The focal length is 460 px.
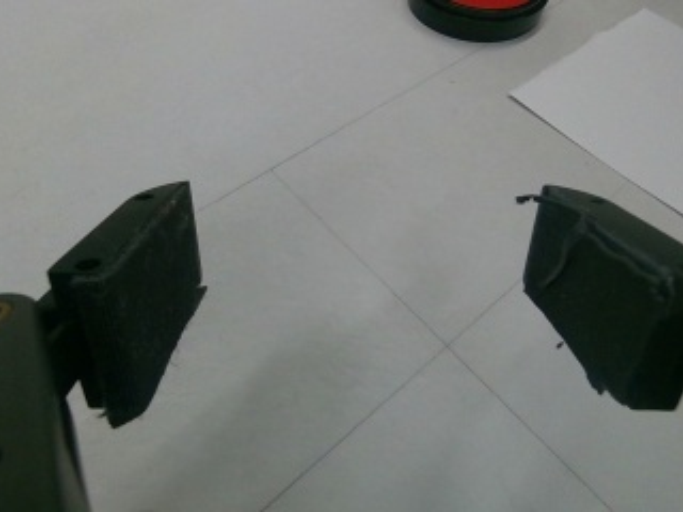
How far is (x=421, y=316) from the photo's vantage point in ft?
0.479

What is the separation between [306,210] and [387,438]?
0.269ft

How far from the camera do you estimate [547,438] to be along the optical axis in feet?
0.419

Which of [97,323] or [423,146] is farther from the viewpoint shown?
[423,146]

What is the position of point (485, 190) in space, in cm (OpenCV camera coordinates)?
(5.4, -2.4, 17.5)

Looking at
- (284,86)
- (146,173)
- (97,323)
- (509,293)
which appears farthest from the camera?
(284,86)

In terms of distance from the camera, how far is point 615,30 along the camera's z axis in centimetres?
23.3

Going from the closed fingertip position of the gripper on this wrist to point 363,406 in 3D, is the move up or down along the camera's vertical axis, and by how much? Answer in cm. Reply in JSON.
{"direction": "down", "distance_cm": 4.7}

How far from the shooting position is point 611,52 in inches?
8.77

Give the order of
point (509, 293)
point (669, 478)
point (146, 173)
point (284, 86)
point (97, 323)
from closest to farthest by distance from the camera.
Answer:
point (97, 323), point (669, 478), point (509, 293), point (146, 173), point (284, 86)

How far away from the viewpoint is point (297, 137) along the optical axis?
187mm

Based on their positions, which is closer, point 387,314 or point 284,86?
point 387,314

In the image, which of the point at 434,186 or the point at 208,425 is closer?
the point at 208,425

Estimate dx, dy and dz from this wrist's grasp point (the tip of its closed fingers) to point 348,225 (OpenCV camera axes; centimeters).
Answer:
(0.0, -0.6, 5.7)

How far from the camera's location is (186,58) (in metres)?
0.212

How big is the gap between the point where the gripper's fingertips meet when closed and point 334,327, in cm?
4.5

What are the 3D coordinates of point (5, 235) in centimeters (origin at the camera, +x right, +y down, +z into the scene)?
(-11.6, -0.7, 15.6)

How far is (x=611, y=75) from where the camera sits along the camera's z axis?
0.701 ft

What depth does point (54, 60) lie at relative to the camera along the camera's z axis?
20.8 cm

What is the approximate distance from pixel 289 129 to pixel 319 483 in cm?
13.2

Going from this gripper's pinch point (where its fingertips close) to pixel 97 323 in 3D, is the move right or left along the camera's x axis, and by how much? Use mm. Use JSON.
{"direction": "left", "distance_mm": 41}

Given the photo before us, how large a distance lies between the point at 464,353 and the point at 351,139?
95 millimetres

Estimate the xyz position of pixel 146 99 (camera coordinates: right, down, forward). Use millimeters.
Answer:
(-84, -67, 196)

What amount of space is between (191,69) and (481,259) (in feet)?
0.498

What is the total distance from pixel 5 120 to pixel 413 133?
16.7 centimetres

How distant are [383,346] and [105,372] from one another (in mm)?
84

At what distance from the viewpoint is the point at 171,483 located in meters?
0.118
